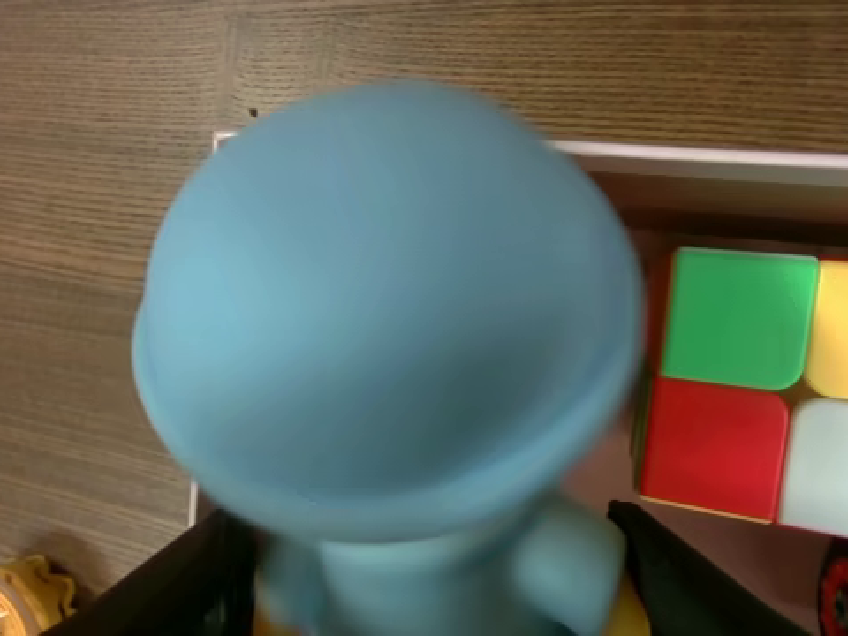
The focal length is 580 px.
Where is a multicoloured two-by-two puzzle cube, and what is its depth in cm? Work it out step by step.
Position in the image: (815, 352)
Endpoints: (785, 523), (829, 260)
Apparent size = sqrt((829 - 785)**2 + (523 - 260)**2) = 267 px
Real size ~ 4.9 cm
Distance = focal length * real size / apparent size = 580 * 4.9 / 267 = 10.6 cm
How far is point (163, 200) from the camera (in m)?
0.207
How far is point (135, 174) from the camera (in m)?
0.210
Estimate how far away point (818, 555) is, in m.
0.152
